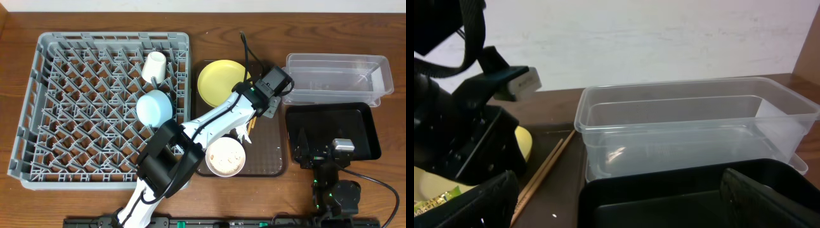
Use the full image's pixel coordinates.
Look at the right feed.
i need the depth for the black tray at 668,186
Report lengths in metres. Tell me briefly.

Looking through the camera, the black tray at 668,186 is about 0.263 m away.

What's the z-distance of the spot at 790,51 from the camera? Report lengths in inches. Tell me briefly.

The spot at 790,51 sits 22.4 in from the camera.

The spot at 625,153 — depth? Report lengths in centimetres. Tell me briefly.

The distance between the lens and the spot at 625,153 is 27.8 cm.

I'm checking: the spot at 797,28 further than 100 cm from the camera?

No.

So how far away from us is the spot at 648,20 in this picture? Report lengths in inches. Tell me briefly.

The range from the camera to the spot at 648,20 is 20.4 in.

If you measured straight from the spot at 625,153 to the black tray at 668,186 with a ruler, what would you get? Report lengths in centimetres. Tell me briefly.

The Euclidean distance from the spot at 625,153 to the black tray at 668,186 measures 7.0 cm.

